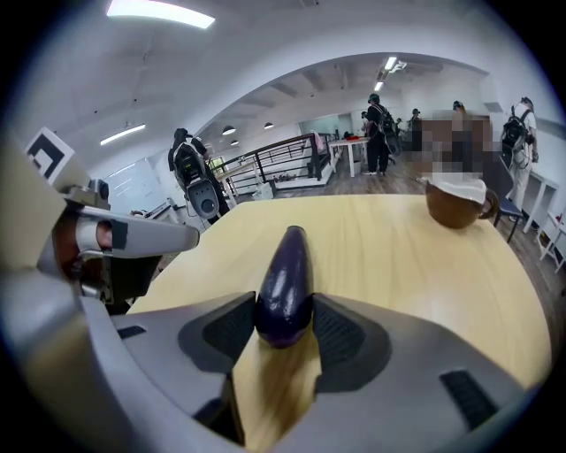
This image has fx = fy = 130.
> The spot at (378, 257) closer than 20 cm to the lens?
Yes.
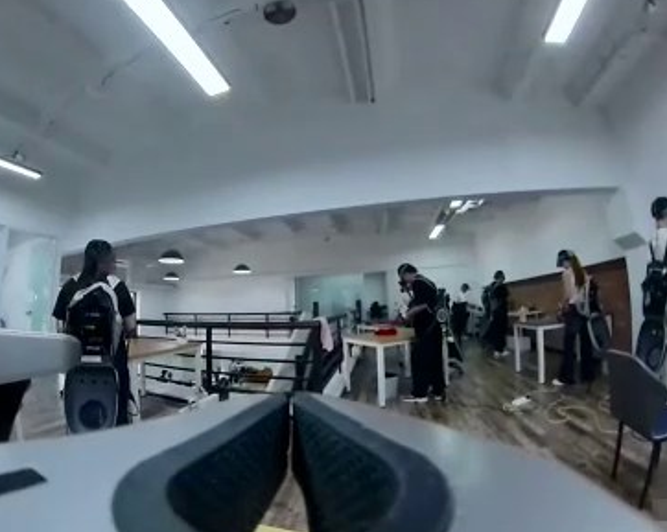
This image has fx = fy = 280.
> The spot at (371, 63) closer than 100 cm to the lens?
No.
